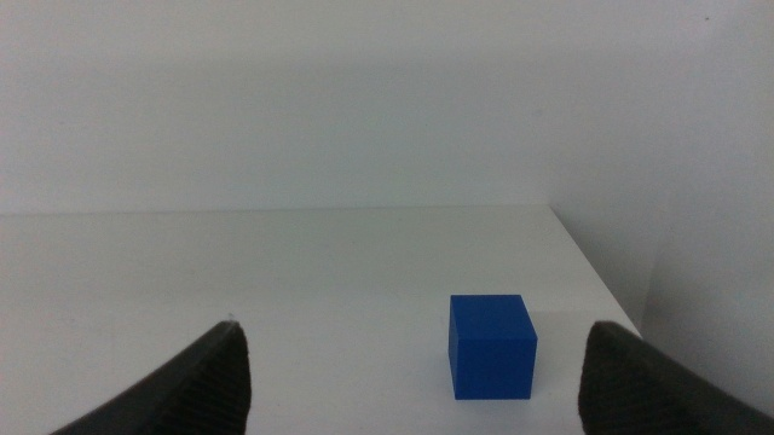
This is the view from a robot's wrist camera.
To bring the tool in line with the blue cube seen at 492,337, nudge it right.
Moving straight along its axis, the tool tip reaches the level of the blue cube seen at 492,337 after eight inches.
